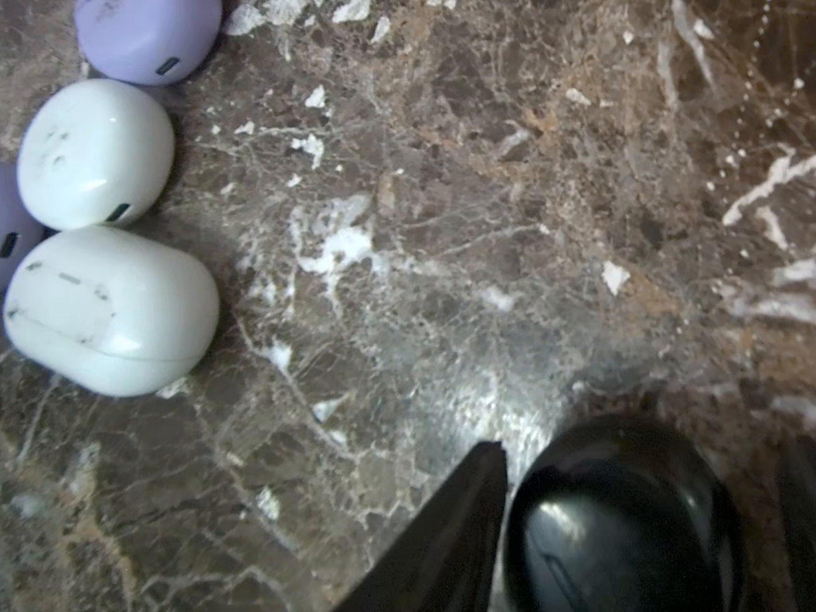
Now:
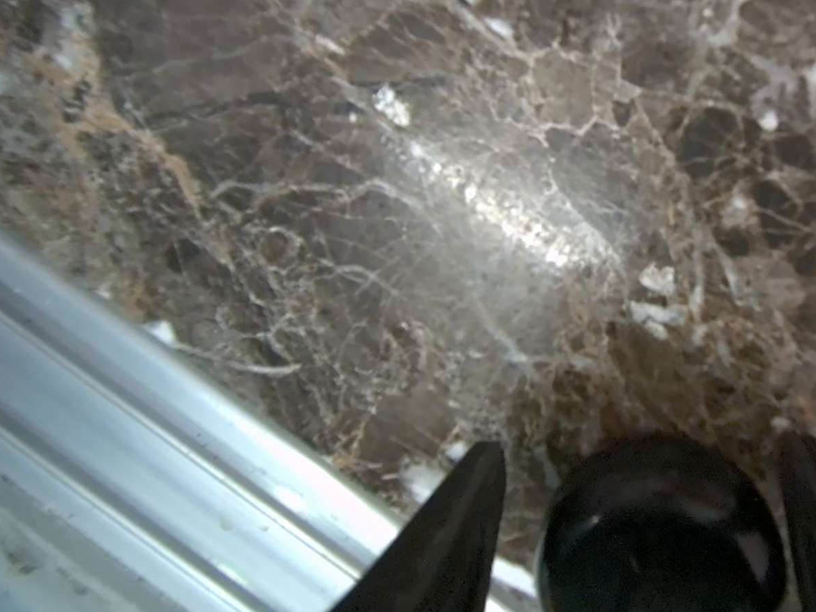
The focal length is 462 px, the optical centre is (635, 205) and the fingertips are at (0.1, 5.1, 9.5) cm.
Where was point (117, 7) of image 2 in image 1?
[114, 444]
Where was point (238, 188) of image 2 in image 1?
[160, 582]
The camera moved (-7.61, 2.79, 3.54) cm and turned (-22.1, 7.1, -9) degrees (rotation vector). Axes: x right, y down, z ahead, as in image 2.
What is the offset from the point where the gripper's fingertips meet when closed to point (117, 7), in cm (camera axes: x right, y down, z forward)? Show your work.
Same point in image 1: (114, 444)
Lens distortion: small, but non-square pixels can throw off triangulation
Estimated depth ≈ 10.1 cm
Right of the camera ≈ -11.4 cm
Down from the camera ≈ -4.0 cm
From the fingertips = (right, down, depth) - fingertips = (-11.4, -4.0, 10.1) - (0.1, 5.1, 9.5) = (-11.5, -9.1, 0.6) cm
Between the fingers? no
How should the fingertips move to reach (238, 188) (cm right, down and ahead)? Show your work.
Same point in image 1: (160, 582)
Lens distortion: small, but non-square pixels can throw off triangulation
Estimated depth ≈ 10.4 cm
Right of the camera = (x - centre x) · depth / focal length = (238 - 635) · 10.4 / 462 = -8.9 cm
Down from the camera = (y - centre y) · depth / focal length = (188 - 205) · 10.4 / 462 = -0.4 cm
From the fingertips = (right, down, depth) - fingertips = (-8.9, -0.4, 10.4) - (0.1, 5.1, 9.5) = (-9.0, -5.5, 0.9) cm
Between the fingers? no
